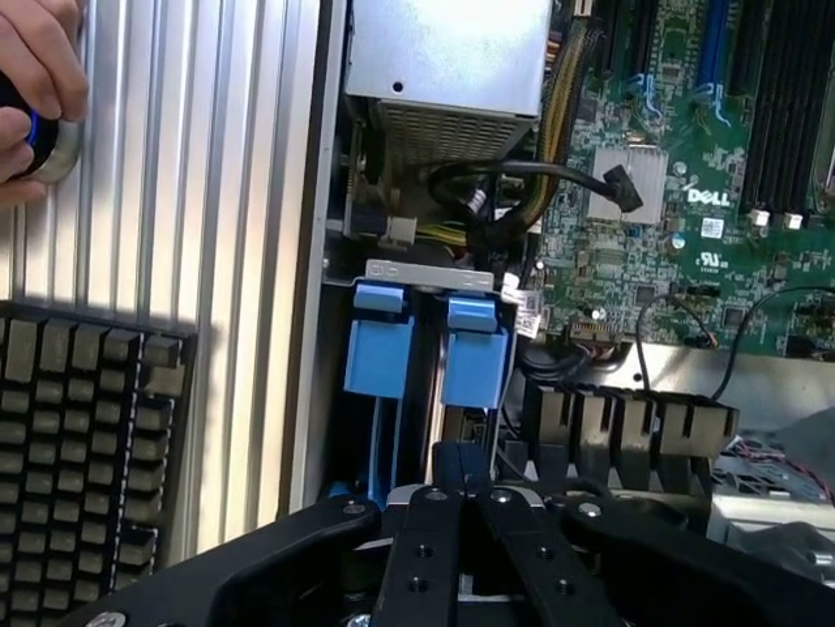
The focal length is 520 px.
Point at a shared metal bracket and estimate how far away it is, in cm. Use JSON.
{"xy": [428, 272], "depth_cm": 17.7}
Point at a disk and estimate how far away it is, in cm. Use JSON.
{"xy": [472, 354], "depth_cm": 18.0}
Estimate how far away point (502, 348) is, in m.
0.181
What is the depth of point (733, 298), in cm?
32.2
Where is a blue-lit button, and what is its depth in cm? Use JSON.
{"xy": [52, 160], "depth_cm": 30.8}
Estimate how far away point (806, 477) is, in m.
0.278
